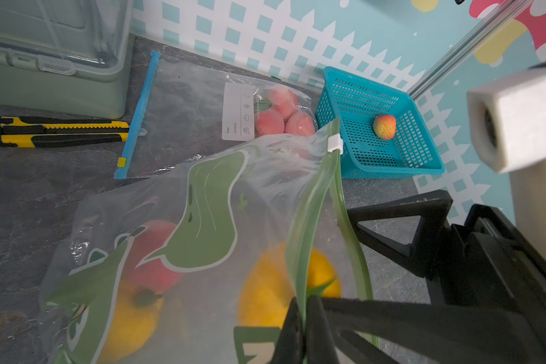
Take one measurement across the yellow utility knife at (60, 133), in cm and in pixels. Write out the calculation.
Actual span ≈ 3.6 cm
Edges: (60, 119), (60, 147)
Span in the image = 147 - 119 = 28 px
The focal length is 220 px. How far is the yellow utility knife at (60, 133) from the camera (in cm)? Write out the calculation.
Distance from the camera = focal length * actual span / span in the image = 220 * 3.6 / 28 = 28.3 cm
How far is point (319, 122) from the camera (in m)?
0.563
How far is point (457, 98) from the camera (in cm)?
66.6
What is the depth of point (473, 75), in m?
0.630
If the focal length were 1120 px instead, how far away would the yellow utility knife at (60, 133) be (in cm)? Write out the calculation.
Distance from the camera = focal length * actual span / span in the image = 1120 * 3.6 / 28 = 144.0 cm
